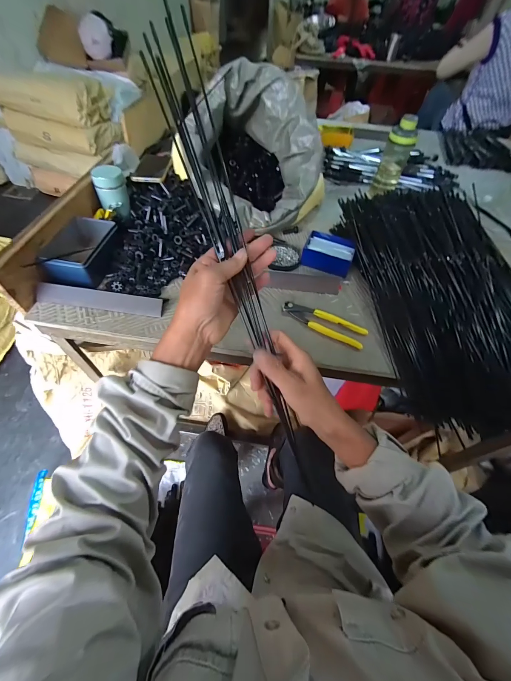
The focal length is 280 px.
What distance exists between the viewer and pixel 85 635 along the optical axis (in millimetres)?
172

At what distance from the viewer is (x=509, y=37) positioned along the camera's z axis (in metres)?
1.682

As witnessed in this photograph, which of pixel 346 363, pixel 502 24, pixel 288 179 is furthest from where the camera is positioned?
pixel 502 24

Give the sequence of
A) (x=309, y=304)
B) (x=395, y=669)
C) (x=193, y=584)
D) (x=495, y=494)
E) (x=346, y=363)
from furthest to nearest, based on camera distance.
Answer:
(x=495, y=494) → (x=309, y=304) → (x=346, y=363) → (x=193, y=584) → (x=395, y=669)

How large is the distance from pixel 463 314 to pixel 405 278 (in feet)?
0.405

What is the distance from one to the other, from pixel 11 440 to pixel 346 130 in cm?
190.2

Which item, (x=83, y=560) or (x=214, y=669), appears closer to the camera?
(x=214, y=669)

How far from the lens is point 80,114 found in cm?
194.9

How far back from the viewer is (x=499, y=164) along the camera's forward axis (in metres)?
1.083

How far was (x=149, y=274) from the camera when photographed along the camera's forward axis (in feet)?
1.887

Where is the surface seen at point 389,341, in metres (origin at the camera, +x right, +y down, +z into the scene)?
(0.251, 0.001, 0.517)

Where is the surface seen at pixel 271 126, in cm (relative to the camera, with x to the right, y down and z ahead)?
(3.9, -51.2, 66.0)

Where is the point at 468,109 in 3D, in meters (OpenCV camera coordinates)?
(1.509, -1.637, 1.949)

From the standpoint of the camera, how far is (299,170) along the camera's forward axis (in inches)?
24.90

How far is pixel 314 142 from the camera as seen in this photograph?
61.9cm

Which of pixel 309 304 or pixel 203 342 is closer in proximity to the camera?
pixel 203 342

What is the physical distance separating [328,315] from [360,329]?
0.066 m

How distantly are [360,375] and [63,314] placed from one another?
563 mm

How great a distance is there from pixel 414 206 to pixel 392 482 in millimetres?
606

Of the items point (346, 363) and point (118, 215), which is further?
point (118, 215)

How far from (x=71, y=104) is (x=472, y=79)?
2733mm

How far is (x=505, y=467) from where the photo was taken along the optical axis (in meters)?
1.098

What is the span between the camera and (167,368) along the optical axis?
0.871ft
